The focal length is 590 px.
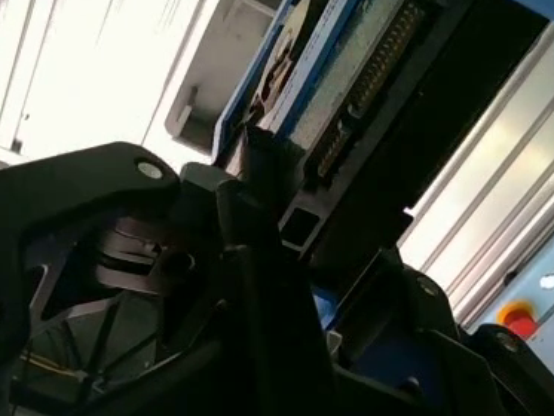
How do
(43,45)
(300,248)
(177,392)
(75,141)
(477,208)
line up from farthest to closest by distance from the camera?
(477,208)
(75,141)
(43,45)
(300,248)
(177,392)

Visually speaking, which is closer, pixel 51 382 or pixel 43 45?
pixel 43 45

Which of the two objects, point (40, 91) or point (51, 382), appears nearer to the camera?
point (40, 91)

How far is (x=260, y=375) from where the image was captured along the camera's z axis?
73mm

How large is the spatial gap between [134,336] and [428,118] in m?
1.678

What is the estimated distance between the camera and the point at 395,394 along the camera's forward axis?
9.0 cm

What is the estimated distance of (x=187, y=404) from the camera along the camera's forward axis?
0.073 m

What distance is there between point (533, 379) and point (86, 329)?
1655 mm

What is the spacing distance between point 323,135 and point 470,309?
546 millimetres

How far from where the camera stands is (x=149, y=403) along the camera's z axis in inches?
2.78

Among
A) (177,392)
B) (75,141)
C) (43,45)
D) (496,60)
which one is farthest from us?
(75,141)

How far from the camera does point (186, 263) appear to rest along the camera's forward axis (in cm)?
11.2

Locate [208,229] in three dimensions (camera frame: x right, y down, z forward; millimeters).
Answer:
(-13, 4, 115)

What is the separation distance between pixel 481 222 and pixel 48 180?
526mm

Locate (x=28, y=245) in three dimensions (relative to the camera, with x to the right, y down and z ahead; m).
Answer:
(-0.035, 0.005, 0.081)

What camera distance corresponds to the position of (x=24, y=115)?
51.0 cm

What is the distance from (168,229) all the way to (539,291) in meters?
0.538

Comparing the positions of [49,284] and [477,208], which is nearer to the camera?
[49,284]

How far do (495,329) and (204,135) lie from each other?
0.400 meters

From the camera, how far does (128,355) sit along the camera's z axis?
1.401 metres

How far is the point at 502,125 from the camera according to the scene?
515 millimetres

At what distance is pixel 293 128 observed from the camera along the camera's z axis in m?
0.152

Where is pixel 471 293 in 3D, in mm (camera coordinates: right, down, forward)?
(200, 88, 608)
